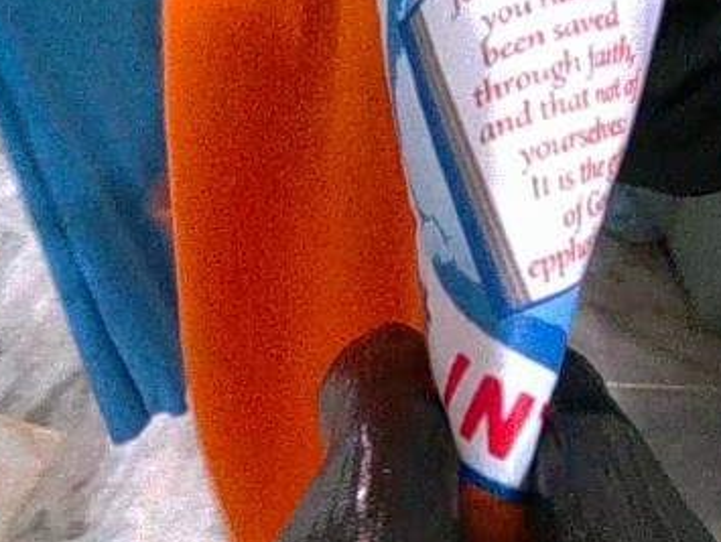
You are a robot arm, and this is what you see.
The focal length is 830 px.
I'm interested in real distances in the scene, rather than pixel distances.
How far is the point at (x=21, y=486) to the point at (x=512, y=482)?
I get 95.9cm.
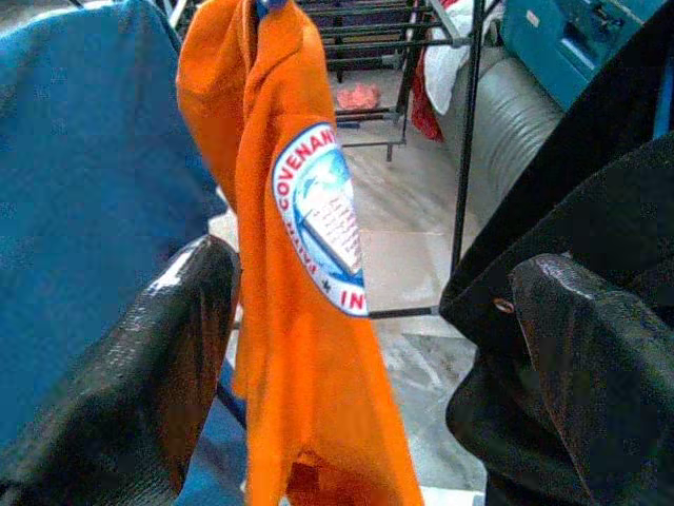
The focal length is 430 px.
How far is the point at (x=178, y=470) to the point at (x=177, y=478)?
I get 0.1cm.
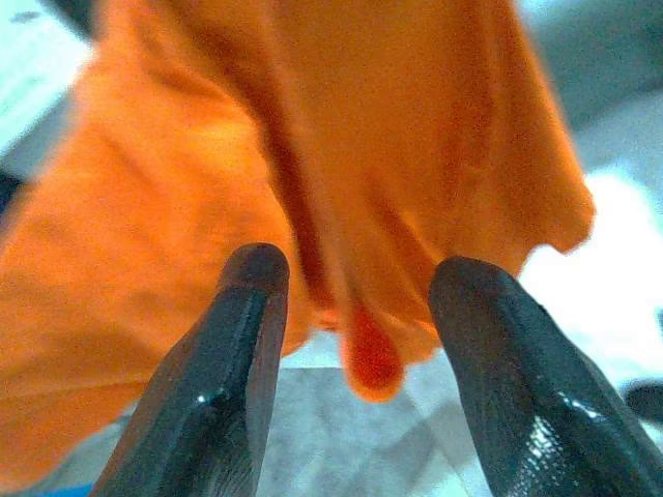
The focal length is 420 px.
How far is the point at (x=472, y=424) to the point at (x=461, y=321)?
I get 2.1cm.
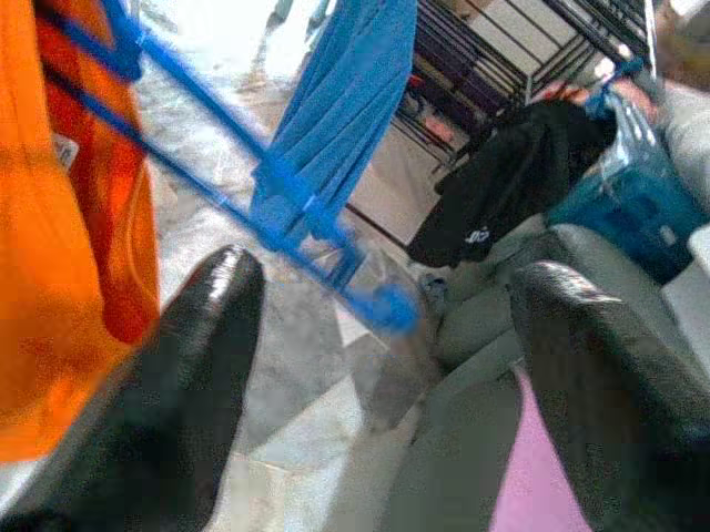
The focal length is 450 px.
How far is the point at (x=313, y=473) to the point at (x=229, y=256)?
I get 92.7cm.
